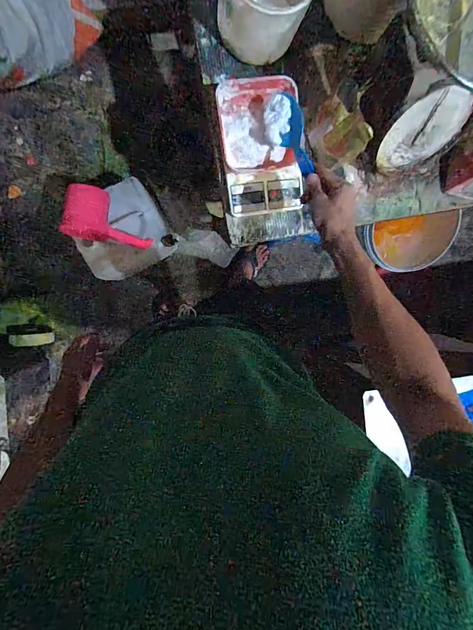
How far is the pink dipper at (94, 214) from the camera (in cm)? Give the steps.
Opposite edges: (60, 222), (152, 240)
True size ≈ 29.3 cm
Size in the image = sqrt((152 - 60)^2 + (240 - 222)^2) = 94 px
Focal length ≈ 340 px
Depth = focal length * true size / size in the image = 340 * 29.3 / 94 = 106.0 cm
